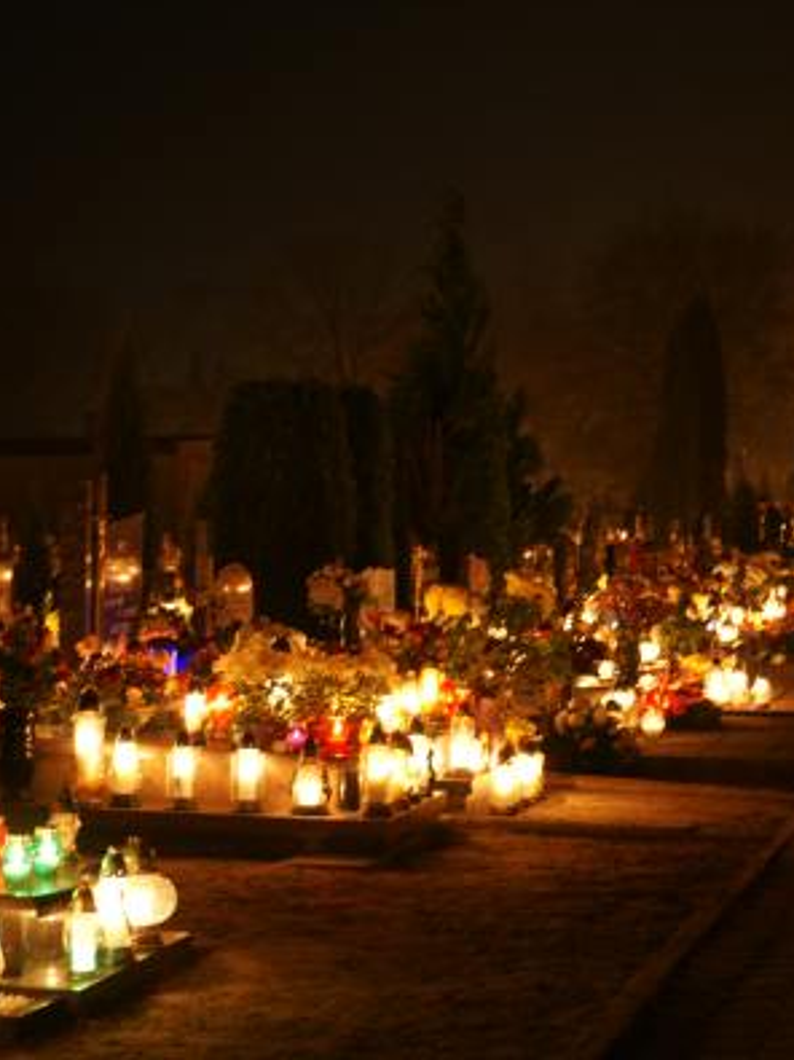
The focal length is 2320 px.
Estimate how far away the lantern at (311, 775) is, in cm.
890.0
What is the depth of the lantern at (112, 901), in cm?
730.0
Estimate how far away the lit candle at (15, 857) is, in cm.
735.0
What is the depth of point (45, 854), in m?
6.458
